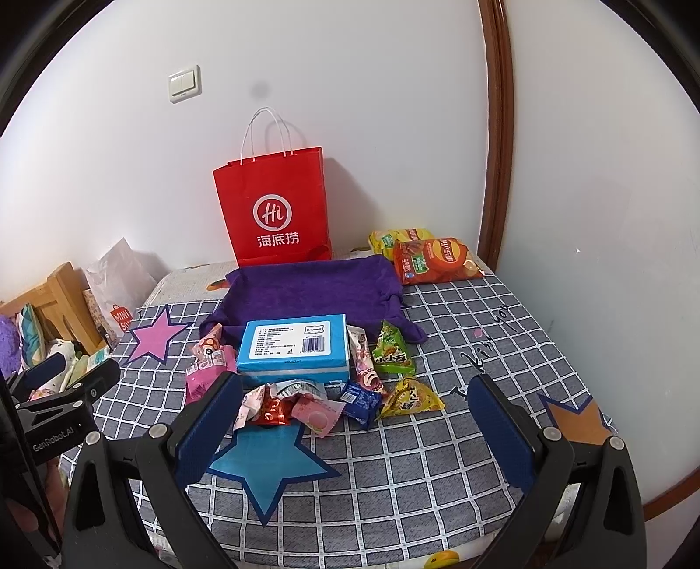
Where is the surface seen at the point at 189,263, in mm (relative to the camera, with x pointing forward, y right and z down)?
(682, -488, -102)

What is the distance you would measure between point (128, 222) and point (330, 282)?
0.65m

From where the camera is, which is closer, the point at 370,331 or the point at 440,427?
the point at 440,427

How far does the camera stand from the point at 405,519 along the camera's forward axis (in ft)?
0.69

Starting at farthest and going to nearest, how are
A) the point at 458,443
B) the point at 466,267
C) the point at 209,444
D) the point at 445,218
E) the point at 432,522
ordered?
1. the point at 445,218
2. the point at 466,267
3. the point at 458,443
4. the point at 432,522
5. the point at 209,444

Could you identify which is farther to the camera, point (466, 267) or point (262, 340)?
point (466, 267)

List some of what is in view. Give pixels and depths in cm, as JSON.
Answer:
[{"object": "purple cloth", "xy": [306, 291], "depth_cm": 55.1}, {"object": "green pouch", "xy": [392, 355], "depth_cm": 36.6}, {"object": "blue box", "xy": [295, 346], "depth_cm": 35.6}, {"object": "yellow pouch", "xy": [411, 398], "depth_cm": 30.1}, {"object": "red paper bag", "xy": [274, 210], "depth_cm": 52.5}]

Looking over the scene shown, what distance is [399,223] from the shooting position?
71.2 centimetres

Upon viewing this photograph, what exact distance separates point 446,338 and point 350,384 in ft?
0.59

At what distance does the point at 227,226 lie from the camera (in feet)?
1.75

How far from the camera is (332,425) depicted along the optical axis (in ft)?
0.99

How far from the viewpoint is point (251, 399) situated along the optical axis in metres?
0.31

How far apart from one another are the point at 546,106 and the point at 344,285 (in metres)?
0.64

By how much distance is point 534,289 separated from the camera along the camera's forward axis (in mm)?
591

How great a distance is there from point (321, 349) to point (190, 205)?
557mm

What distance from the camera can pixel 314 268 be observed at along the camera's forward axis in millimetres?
585

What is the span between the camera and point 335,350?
350 millimetres

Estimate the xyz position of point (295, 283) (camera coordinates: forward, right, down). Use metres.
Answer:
(0.573, -0.130, -0.032)
